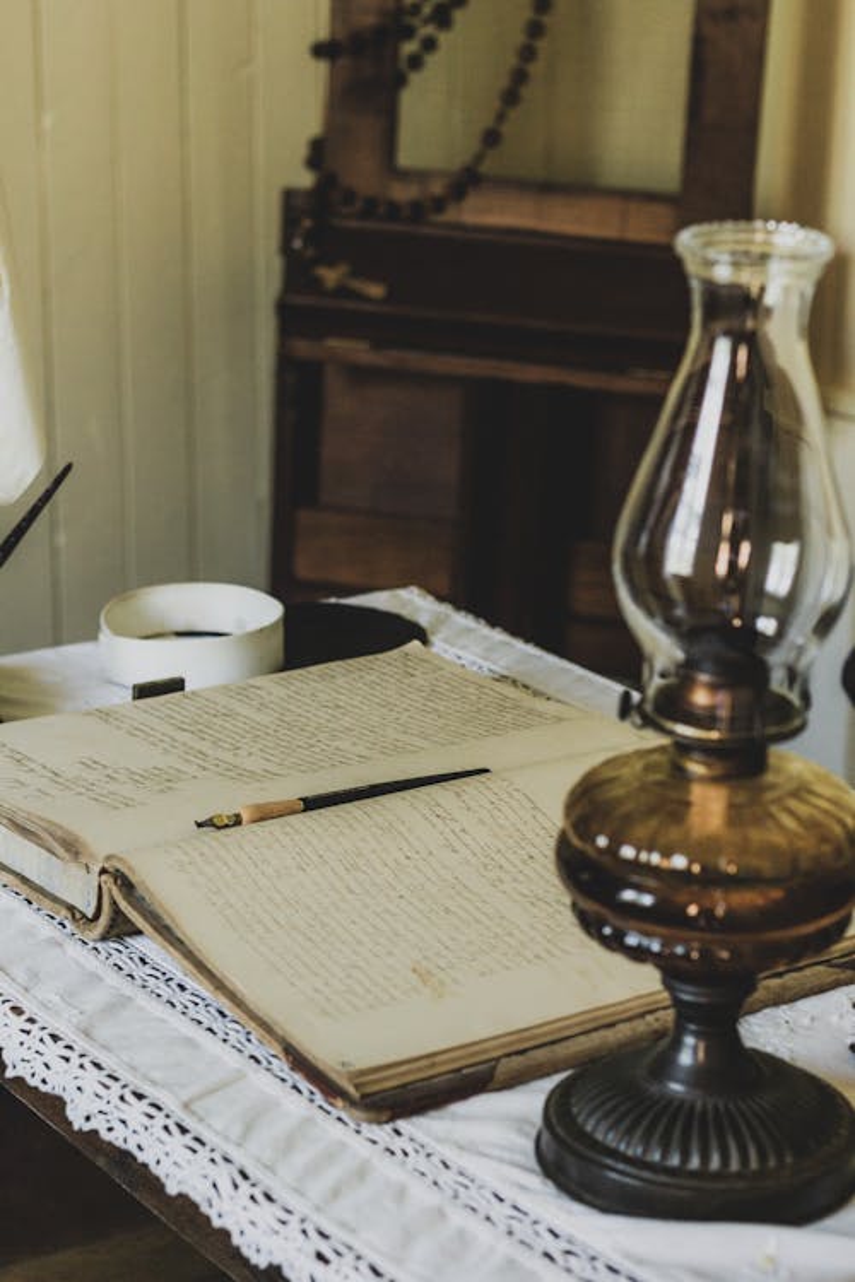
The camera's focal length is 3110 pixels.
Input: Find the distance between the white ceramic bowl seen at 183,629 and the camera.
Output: 2.07 metres
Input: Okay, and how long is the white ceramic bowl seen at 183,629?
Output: 0.12 metres
